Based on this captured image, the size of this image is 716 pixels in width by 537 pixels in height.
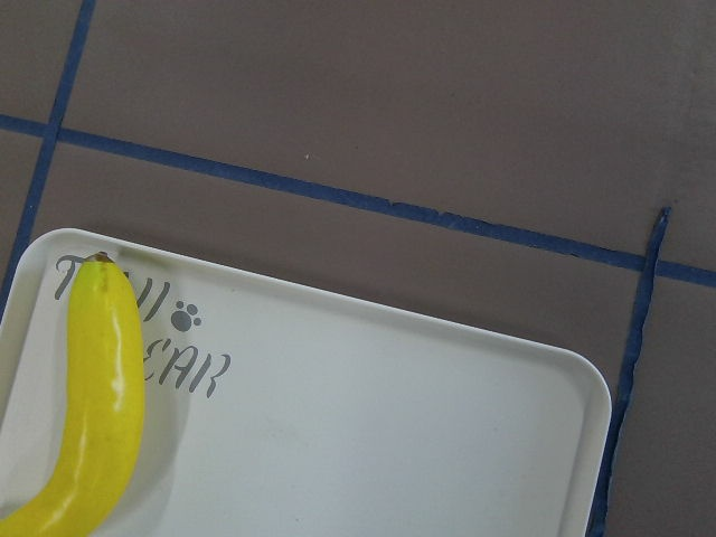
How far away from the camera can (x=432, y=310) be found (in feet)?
1.087

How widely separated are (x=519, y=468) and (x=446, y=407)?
5.7cm

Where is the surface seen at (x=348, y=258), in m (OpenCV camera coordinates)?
(-0.007, -0.008, 0.337)

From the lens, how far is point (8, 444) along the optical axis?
0.339 metres

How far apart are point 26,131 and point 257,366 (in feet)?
0.749

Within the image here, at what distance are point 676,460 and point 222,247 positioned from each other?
0.314 metres

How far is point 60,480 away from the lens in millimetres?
301

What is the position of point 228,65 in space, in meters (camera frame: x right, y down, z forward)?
(-0.088, -0.139, 0.352)

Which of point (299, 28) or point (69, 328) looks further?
point (299, 28)

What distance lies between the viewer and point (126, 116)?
0.353 metres

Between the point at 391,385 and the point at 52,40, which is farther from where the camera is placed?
the point at 52,40

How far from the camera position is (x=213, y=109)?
35.0 cm

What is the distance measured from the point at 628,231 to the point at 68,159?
14.62 inches

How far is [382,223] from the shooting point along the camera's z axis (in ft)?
1.108

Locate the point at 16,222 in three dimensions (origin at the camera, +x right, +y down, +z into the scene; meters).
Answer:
(-0.232, -0.034, 0.352)

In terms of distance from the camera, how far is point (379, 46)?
13.64 inches

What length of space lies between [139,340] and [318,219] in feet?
0.440

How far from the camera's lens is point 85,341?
303 mm

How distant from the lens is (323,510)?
0.324m

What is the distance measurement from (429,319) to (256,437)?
0.133 metres

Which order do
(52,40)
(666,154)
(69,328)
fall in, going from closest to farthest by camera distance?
(69,328) < (666,154) < (52,40)

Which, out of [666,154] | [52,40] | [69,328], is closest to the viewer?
[69,328]
